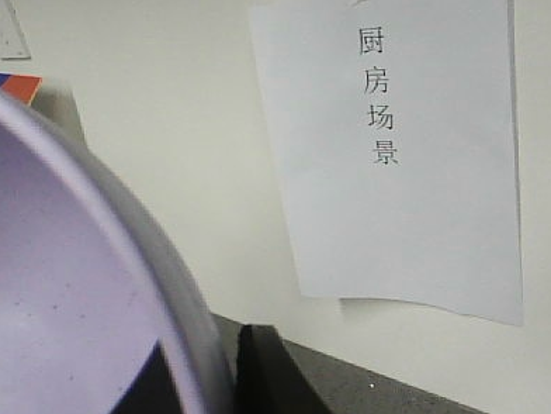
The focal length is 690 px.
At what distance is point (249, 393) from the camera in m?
0.094

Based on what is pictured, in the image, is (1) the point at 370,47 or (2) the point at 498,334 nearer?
(1) the point at 370,47

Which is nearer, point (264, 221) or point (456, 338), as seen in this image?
point (456, 338)

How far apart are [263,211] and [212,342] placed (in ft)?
2.231

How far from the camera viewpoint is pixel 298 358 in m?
0.834

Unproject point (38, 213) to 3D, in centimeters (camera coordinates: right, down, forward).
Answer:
(-5.0, 0.1, 14.4)

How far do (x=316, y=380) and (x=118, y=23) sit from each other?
467 millimetres

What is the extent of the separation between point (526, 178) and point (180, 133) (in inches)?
15.95

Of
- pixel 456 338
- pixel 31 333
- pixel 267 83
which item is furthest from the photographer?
pixel 456 338

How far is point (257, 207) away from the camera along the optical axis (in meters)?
0.787

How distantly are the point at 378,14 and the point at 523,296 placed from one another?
0.873ft

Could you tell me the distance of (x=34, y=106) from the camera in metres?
1.013

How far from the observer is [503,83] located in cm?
52.3

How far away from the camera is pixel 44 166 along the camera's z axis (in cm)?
12.9

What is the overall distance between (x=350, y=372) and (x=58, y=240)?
0.684 metres

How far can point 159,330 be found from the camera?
89mm

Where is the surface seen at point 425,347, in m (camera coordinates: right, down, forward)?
(0.150, 0.141, 0.718)

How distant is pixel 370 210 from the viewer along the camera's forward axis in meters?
0.634

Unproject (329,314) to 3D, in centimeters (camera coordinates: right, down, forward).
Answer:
(6.1, 12.2, 79.3)

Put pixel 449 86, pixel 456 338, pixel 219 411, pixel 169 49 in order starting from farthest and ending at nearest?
pixel 169 49 > pixel 456 338 > pixel 449 86 > pixel 219 411

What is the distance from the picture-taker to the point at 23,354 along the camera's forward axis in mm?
160

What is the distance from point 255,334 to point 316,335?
2.390 ft

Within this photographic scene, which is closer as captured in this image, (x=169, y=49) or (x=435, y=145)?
(x=435, y=145)
